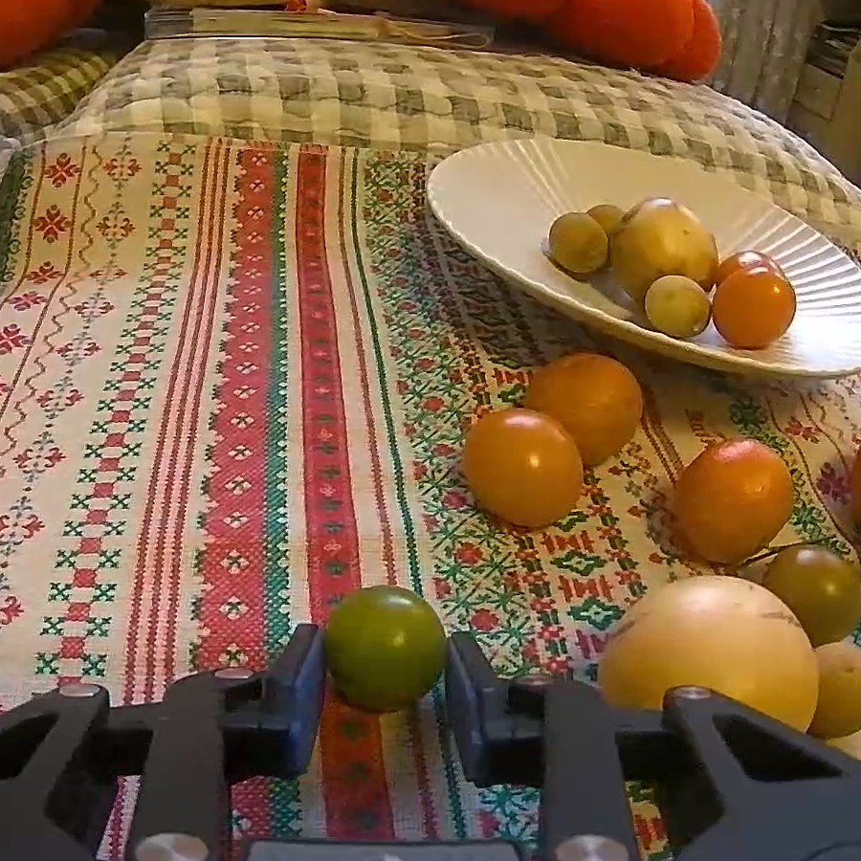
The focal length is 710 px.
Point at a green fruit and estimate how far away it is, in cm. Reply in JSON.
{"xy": [386, 640], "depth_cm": 14.4}
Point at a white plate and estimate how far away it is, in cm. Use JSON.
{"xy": [497, 195], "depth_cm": 31.2}
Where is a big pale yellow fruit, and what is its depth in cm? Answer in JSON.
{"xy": [716, 631], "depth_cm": 13.8}
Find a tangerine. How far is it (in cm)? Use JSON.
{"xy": [731, 497], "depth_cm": 18.5}
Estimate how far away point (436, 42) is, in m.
0.434
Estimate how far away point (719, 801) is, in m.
0.065
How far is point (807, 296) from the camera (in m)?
0.287
